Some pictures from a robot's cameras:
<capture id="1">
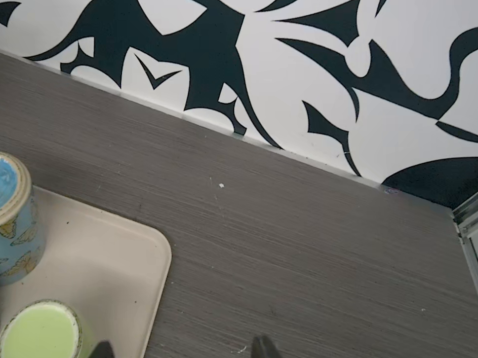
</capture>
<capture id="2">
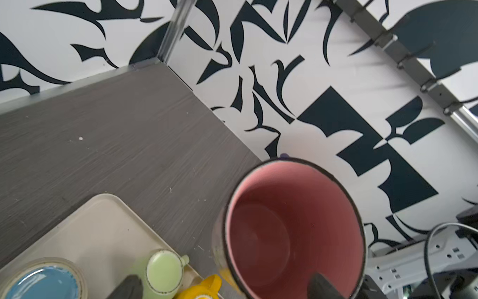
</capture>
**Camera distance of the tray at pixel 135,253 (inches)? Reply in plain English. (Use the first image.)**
The camera is 15.5 inches from the tray at pixel 135,253.

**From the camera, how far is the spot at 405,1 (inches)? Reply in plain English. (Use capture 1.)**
Its depth is about 17.6 inches.

